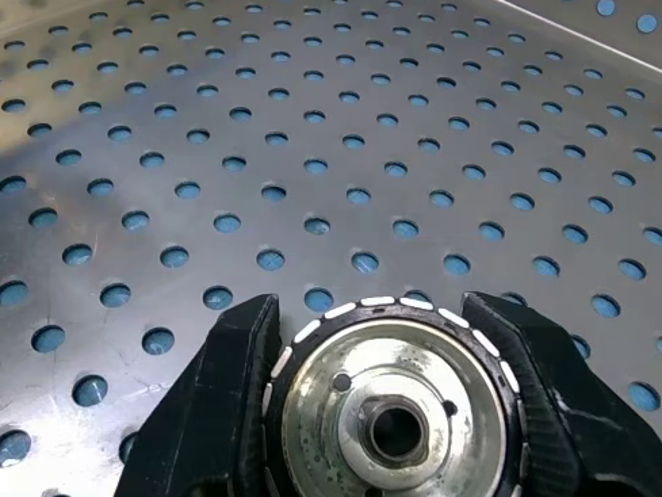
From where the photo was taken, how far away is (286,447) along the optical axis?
0.077m

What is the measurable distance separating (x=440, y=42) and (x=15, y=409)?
0.577ft

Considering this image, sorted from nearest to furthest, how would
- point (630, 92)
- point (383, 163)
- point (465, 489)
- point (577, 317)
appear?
point (465, 489), point (577, 317), point (383, 163), point (630, 92)

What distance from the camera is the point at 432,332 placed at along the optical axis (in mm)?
84

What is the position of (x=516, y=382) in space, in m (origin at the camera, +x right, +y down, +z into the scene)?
(0.027, 0.020, 0.078)

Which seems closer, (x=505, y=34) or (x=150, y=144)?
(x=150, y=144)

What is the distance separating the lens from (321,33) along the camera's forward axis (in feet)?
0.628

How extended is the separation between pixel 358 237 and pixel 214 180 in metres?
0.041

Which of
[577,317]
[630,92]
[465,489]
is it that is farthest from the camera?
[630,92]

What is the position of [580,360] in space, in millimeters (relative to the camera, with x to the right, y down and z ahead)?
(34, 16, 74)

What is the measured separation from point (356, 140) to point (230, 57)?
5.6 cm

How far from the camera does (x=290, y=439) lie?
7.7 cm

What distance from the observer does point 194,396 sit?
0.069 metres

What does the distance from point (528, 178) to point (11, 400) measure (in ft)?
0.451

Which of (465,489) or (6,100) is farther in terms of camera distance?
(6,100)

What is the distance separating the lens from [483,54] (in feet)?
0.634

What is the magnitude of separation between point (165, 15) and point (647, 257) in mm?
172

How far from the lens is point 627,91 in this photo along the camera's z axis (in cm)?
18.9

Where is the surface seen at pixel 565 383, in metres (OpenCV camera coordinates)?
(0.031, 0.018, 0.070)

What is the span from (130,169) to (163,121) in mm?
22

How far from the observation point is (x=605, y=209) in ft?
0.489

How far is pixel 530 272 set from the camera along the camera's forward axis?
0.129 meters
